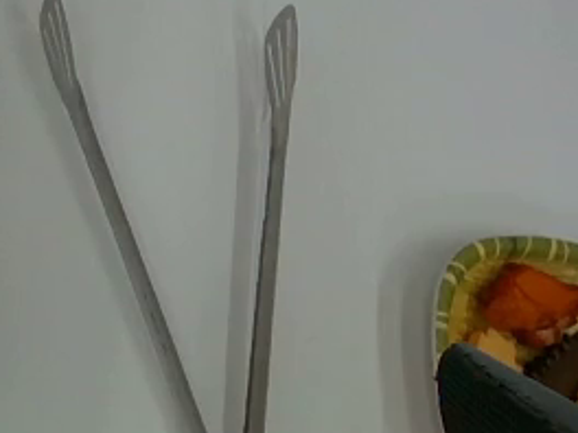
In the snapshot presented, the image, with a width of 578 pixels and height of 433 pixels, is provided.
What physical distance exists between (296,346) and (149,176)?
0.389ft

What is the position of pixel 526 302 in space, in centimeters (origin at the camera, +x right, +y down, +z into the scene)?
(12.5, 4.7, 47.4)

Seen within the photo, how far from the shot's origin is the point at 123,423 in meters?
0.40

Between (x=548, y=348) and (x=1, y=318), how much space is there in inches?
11.89

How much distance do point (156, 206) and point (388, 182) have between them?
0.15m

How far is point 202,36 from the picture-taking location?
495 millimetres

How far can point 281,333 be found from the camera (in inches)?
17.75

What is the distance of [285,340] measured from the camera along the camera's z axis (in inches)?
17.72

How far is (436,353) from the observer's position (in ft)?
1.48

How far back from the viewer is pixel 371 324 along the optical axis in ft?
1.57

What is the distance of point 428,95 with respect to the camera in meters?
0.56

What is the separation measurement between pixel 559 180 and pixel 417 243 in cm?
12.9

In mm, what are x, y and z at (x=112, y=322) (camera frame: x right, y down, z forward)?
(-86, 52, 411)

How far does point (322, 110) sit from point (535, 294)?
0.517ft

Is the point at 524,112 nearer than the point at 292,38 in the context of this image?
No

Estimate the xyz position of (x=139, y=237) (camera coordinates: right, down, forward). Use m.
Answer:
(-0.077, 0.011, 0.434)

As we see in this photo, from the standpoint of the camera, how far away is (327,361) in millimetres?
457

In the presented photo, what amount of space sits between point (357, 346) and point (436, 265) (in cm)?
7.6

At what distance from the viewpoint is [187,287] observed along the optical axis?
1.429ft

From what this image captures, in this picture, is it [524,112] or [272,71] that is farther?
[524,112]
